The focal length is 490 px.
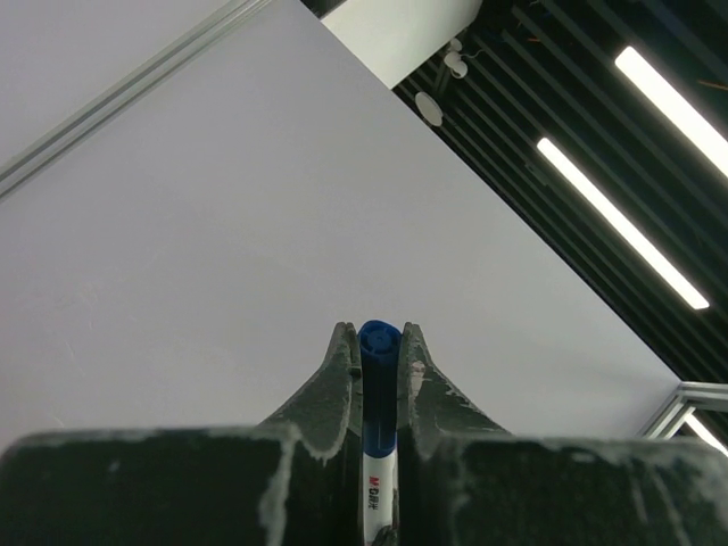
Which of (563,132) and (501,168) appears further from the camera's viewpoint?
(501,168)

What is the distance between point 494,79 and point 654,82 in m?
0.76

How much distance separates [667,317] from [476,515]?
2835 millimetres

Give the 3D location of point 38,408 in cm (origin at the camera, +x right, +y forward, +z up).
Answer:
(-48.9, 75.8, -20.4)

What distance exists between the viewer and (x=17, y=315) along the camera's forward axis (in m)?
0.78

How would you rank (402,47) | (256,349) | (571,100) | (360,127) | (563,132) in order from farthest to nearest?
(563,132), (571,100), (402,47), (360,127), (256,349)

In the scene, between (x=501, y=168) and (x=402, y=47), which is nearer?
(x=402, y=47)

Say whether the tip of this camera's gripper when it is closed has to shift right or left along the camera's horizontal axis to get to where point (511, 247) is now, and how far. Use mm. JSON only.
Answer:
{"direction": "right", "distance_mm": 247}

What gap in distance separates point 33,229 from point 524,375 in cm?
82.9

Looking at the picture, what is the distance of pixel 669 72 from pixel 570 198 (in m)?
0.85

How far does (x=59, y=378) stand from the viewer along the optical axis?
0.77 metres

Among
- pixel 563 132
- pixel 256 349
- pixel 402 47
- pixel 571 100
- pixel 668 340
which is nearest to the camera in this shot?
pixel 256 349

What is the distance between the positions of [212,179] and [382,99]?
32.7cm

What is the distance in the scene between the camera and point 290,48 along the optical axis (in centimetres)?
88.6

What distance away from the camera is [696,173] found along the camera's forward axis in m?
1.73

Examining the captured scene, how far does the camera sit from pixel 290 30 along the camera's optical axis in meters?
0.89

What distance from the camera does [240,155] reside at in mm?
845

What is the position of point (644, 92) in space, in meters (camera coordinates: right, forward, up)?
(0.945, 1.596, 0.608)

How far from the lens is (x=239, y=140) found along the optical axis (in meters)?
0.85

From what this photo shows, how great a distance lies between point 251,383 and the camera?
778mm

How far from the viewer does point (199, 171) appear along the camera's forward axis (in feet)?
2.75

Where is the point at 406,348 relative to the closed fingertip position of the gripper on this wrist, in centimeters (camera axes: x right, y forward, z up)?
(0.4, -3.0, 0.1)

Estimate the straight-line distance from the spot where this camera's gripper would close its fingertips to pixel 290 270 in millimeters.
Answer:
675

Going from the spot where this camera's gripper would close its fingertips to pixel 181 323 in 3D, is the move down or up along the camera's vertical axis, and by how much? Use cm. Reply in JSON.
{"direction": "down", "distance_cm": 6.1}

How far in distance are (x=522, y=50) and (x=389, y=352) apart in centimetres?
217.6

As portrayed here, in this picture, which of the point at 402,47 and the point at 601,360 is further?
the point at 402,47

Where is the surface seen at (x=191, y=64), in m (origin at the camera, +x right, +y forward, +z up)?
(-0.300, 0.872, 0.365)
